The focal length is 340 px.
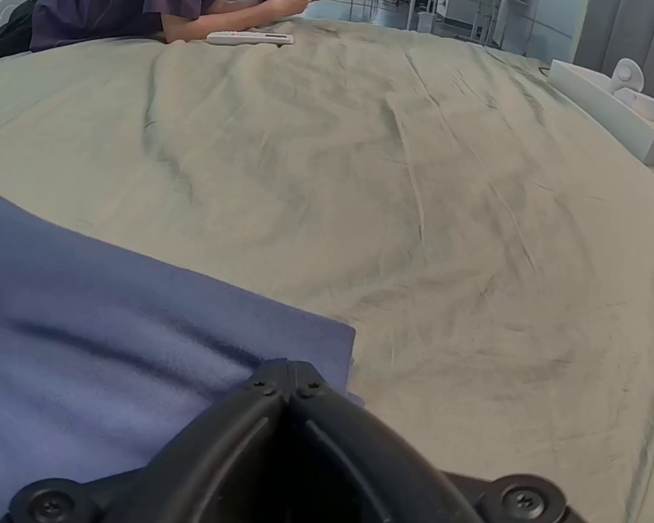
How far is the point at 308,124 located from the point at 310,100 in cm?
6.3

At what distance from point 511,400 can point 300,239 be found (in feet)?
0.47

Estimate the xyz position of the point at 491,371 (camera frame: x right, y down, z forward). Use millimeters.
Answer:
(82, 55, 155)

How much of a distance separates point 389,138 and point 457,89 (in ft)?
0.78

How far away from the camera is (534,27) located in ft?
8.08

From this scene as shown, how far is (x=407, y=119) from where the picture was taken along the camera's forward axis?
0.33 m

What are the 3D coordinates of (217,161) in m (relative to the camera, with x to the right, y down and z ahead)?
(-0.081, -0.074, 0.238)

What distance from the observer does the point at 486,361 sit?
15.9 centimetres

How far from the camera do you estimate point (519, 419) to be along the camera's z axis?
0.453 ft

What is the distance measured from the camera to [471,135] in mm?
332

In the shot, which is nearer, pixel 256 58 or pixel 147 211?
pixel 147 211

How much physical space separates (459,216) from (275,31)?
58.5 centimetres

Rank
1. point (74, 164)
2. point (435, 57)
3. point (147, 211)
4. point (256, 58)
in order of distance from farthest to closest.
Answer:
point (435, 57)
point (256, 58)
point (74, 164)
point (147, 211)

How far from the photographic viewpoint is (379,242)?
0.670ft

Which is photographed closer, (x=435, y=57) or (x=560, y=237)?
(x=560, y=237)

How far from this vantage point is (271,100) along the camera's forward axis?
12.76 inches

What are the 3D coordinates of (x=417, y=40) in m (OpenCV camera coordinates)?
(0.229, -0.513, 0.684)

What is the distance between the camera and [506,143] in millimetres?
333

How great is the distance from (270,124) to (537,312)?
256 millimetres

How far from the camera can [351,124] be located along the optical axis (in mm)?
307

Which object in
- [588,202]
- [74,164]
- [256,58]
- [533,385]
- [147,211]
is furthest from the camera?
[256,58]

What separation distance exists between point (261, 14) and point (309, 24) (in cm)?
12.5

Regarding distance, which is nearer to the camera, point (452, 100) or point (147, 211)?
point (147, 211)
